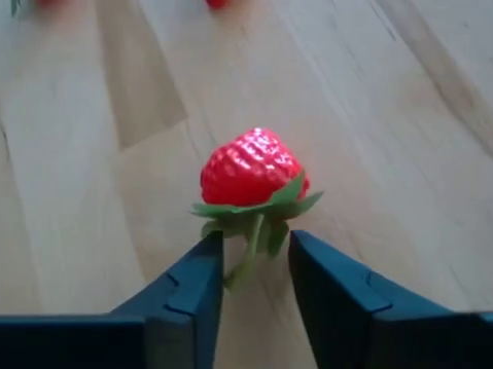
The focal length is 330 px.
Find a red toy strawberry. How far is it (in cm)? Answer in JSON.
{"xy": [254, 179], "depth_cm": 9.6}
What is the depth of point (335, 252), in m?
0.09
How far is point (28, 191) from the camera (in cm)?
14.0
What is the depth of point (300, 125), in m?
0.12
